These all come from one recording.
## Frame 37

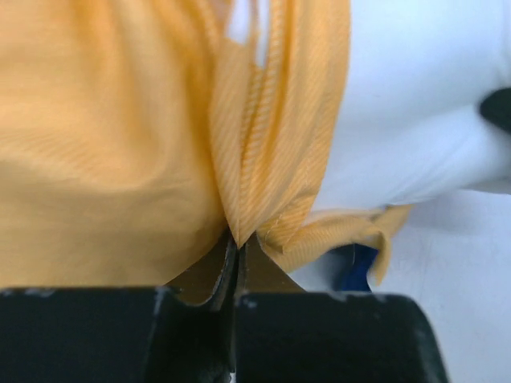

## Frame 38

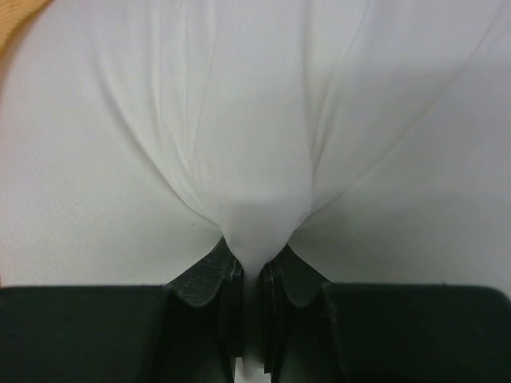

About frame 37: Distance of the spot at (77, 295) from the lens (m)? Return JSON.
{"result_m": 0.033}
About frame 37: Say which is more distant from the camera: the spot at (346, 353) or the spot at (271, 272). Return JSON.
{"result": "spot at (271, 272)"}
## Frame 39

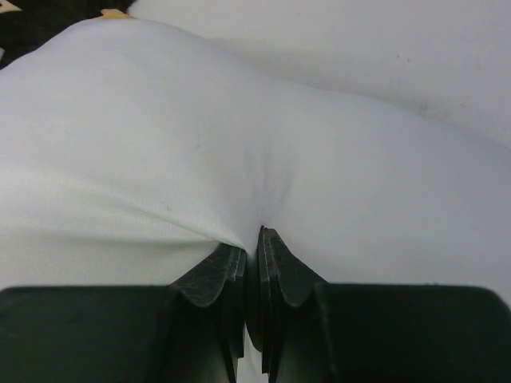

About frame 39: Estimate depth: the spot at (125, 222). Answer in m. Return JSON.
{"result_m": 0.180}
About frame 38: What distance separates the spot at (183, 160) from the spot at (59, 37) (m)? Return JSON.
{"result_m": 0.090}
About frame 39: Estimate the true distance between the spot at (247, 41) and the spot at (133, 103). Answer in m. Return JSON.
{"result_m": 0.397}
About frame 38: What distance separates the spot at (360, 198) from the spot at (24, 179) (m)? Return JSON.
{"result_m": 0.164}
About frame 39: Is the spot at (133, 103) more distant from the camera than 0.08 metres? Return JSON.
{"result": true}
